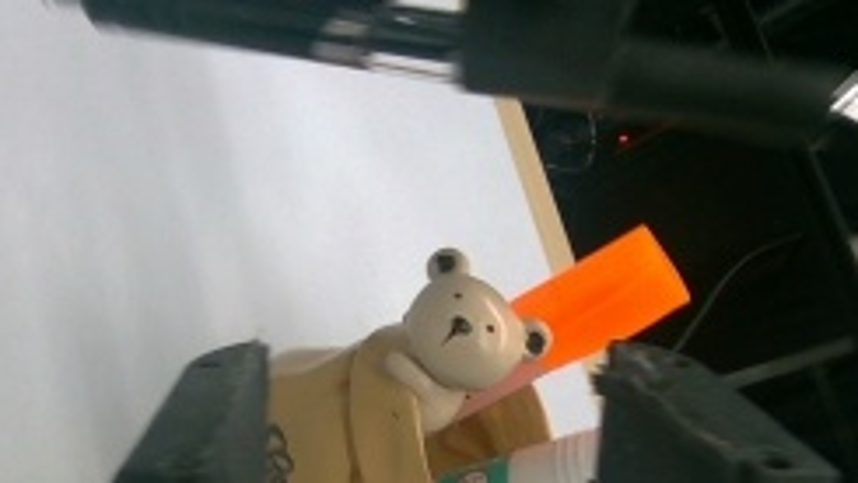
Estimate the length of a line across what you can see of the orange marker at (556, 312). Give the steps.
Physical size ≈ 2.2 cm
Edges: (541, 286), (584, 358)
Apparent size = √((584 - 541)² + (358 - 286)²) = 84 px
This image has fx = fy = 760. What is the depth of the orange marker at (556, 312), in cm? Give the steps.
Distance from the camera = focal length × physical size / apparent size = 760 × 2.2 / 84 = 19.9 cm
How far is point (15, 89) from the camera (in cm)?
21.9
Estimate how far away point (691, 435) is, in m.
0.077
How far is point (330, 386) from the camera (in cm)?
19.4
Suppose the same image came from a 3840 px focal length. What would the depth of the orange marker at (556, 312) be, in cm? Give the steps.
Distance from the camera = focal length × physical size / apparent size = 3840 × 2.2 / 84 = 100.6 cm
